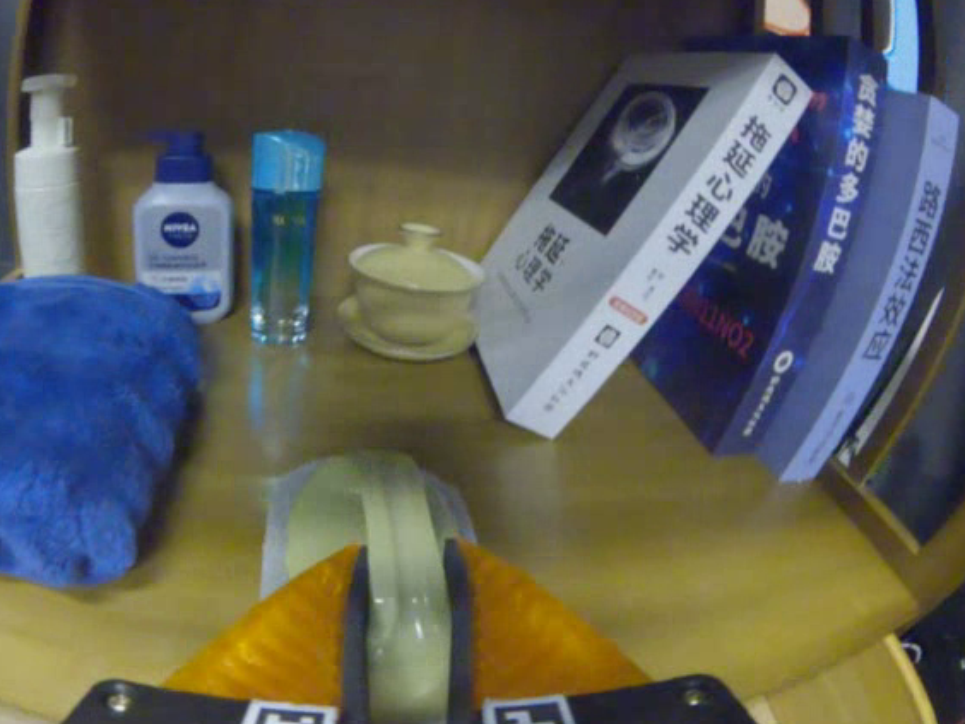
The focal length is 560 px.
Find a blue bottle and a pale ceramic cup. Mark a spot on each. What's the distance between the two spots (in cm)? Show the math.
Blue bottle: pixel (288, 149), depth ≈ 27.2 cm
Pale ceramic cup: pixel (418, 283), depth ≈ 29.8 cm
Gap across the image ≈ 10.5 cm
Depth gap = 29.8 - 27.2 = 2.6 cm
Total distance = √(gap across the image² + depth gap²) = √(10.5² + 2.6²) = 10.8 cm
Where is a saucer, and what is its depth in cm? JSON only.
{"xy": [372, 343], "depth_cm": 32.1}
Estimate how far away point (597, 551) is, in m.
0.209
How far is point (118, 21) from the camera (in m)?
0.289
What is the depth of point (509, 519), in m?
0.224
